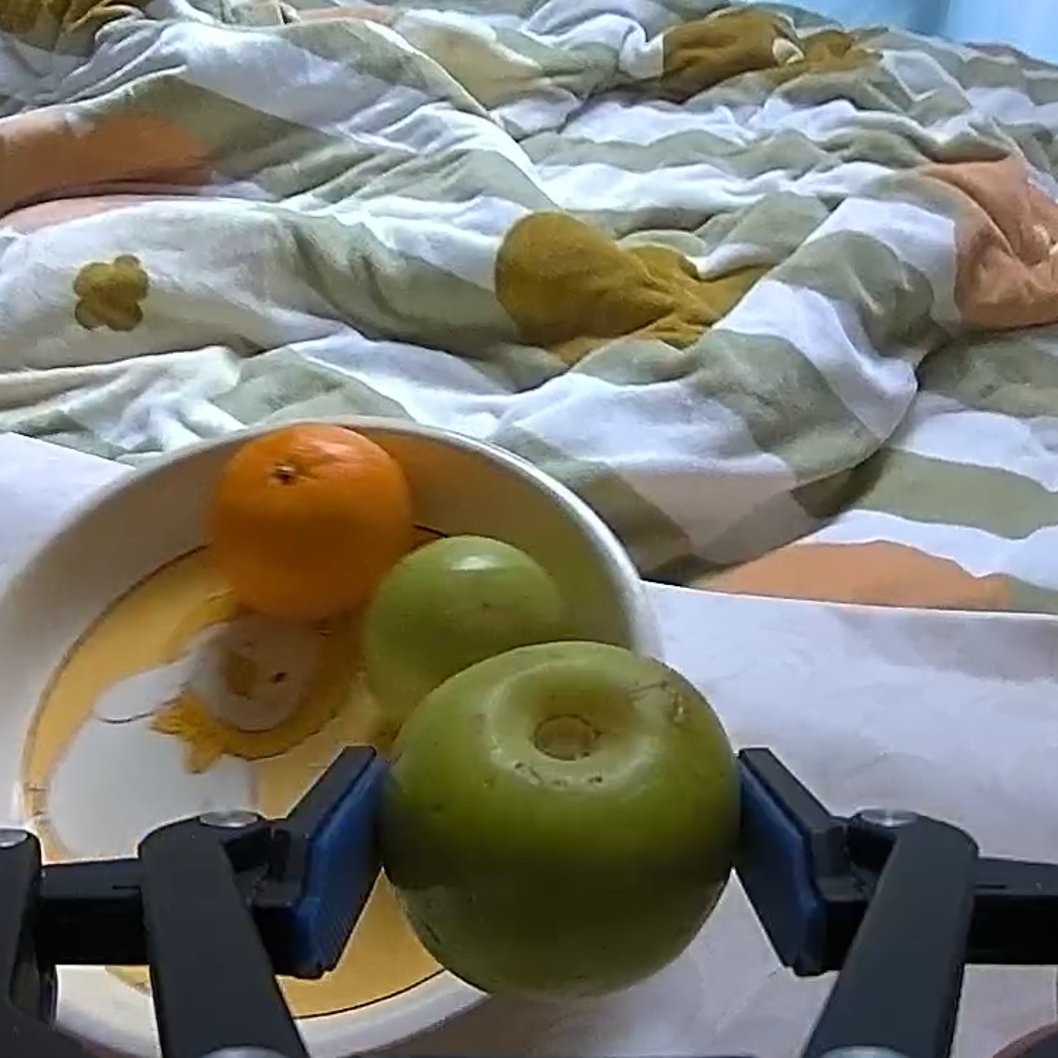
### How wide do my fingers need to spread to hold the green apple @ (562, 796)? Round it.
Probably around 4cm.

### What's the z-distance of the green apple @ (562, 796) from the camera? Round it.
Maybe 11cm.

